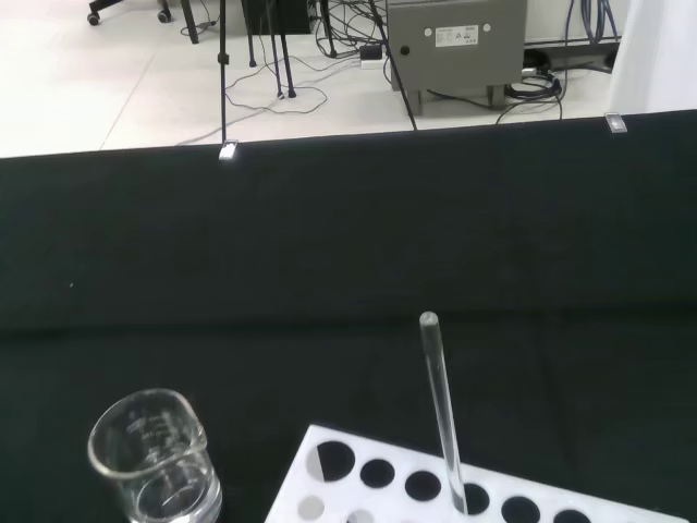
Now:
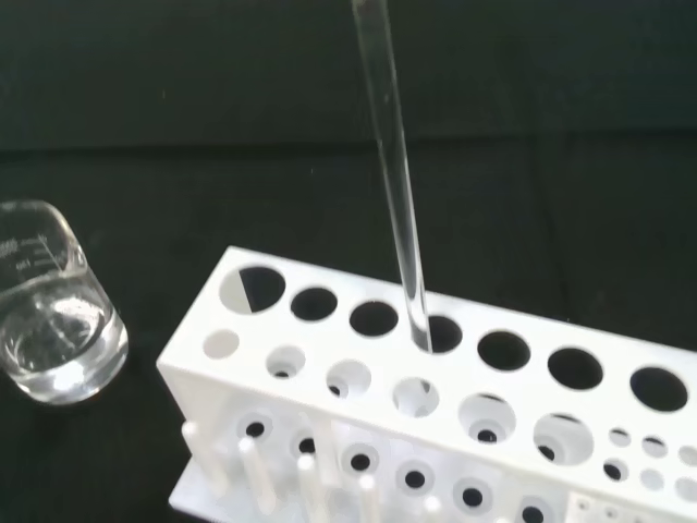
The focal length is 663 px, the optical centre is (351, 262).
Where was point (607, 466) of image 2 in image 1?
out of view
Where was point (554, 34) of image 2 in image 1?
[551, 217]
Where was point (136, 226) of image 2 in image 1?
[220, 391]
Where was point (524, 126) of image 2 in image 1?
[530, 301]
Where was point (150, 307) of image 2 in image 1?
[236, 463]
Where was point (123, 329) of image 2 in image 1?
[218, 483]
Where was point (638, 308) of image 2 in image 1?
[629, 463]
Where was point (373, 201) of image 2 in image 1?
[410, 367]
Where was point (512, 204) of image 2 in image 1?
[523, 370]
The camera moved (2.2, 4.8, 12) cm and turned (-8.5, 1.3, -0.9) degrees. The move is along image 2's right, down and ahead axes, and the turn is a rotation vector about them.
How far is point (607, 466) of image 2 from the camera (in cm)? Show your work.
Same point in image 1: out of view, so can't triangulate
Depth ≈ 24.7 cm
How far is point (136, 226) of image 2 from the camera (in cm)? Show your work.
Same point in image 1: (220, 391)
Lens distortion: small
With the camera's turn undone = (220, 391) rotated by (8.5, -1.3, 0.9) degrees = (205, 289)
Shift in x = 205 - 136 = 69 px
Pixels from centre = 205 - 351 = -146 px
Depth = (focal length * move right - pixels from centre * move ahead) / shift = (663 * 2.2 - (-146) * 12) / 69 = (1458.6 - (-1752)) / 69 = 3210.6 / 69 = 46.5 cm
